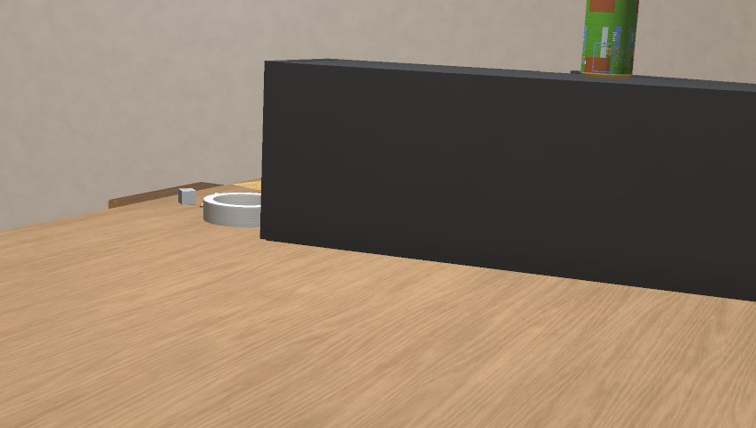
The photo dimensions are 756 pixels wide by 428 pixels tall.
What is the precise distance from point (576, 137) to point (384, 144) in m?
0.194

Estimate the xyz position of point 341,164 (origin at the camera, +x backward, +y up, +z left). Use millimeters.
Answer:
(-1027, 52, 39)

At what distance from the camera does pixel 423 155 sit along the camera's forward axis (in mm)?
995

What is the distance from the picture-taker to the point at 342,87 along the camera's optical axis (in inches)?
39.85

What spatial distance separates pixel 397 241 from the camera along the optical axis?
1020 mm

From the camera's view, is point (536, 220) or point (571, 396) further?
point (536, 220)

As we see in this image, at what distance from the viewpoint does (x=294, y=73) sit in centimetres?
102.7

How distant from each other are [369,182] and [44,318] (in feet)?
1.237

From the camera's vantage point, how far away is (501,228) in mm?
981

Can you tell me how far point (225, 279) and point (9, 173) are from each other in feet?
10.794

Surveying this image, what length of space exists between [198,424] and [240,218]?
1.862 ft

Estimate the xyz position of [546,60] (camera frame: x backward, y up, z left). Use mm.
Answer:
(-4198, 657, -717)

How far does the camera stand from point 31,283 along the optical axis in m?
0.856

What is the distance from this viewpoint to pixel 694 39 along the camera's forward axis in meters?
4.297

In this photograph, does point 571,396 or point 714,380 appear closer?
point 571,396

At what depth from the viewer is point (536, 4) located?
13.596 ft

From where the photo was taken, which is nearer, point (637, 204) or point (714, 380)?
point (714, 380)

